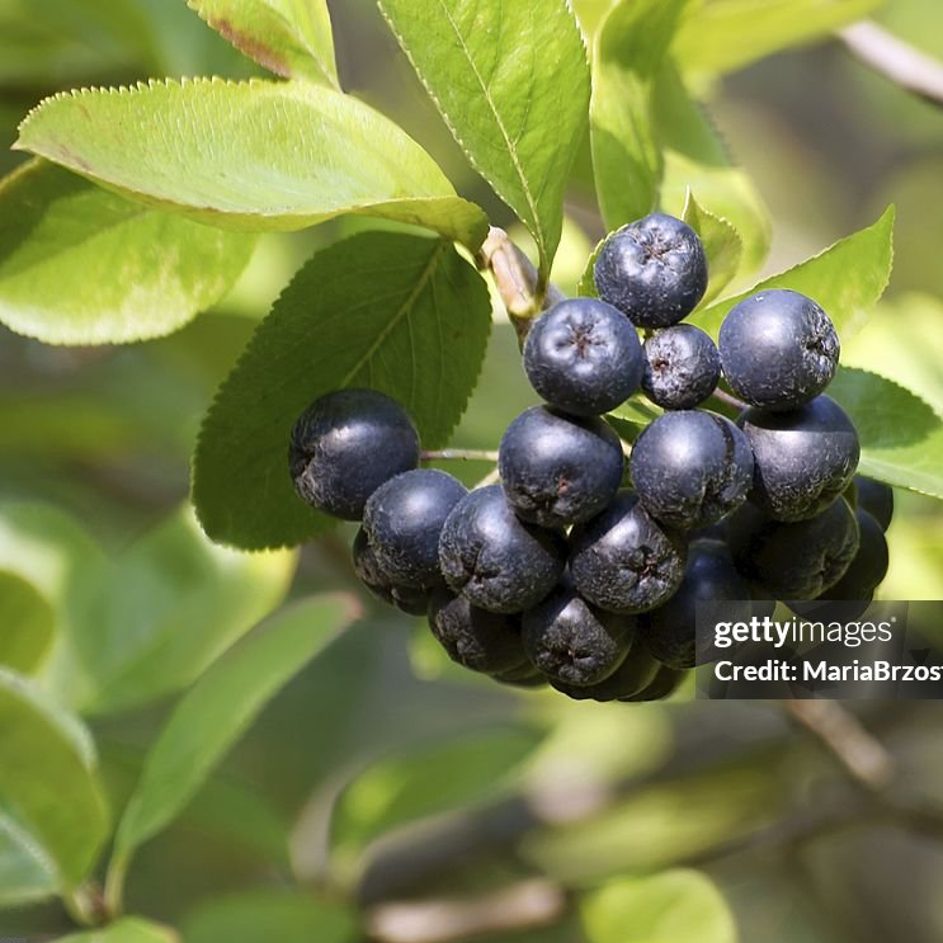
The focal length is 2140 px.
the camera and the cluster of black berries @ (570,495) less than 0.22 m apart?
Yep.
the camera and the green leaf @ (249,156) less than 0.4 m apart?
Yep.
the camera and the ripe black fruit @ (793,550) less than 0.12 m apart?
Nope.
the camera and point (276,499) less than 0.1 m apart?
Nope.
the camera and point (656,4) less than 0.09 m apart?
Nope.
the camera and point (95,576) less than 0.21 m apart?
Nope.
